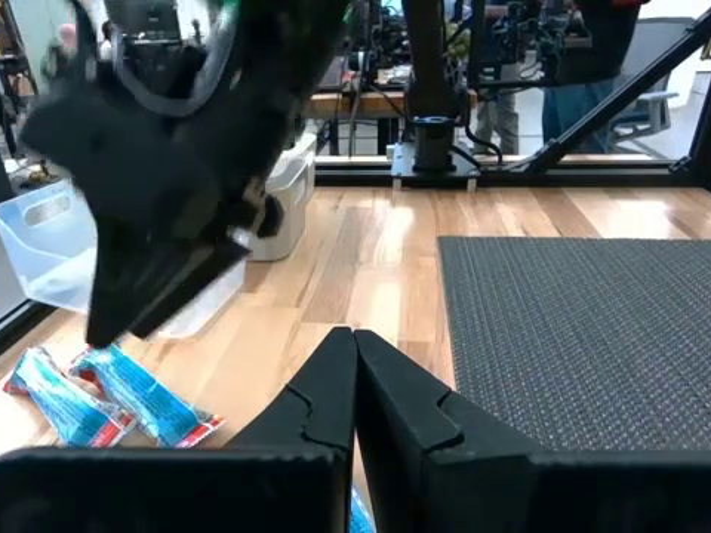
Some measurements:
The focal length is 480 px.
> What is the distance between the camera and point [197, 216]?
~0.185 meters.
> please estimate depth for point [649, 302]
~0.441 meters.
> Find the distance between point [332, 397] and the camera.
~0.072 meters.
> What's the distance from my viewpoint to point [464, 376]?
~0.353 meters.
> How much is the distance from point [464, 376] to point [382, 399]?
~0.292 meters.
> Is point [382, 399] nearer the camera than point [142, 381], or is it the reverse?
Point [382, 399].
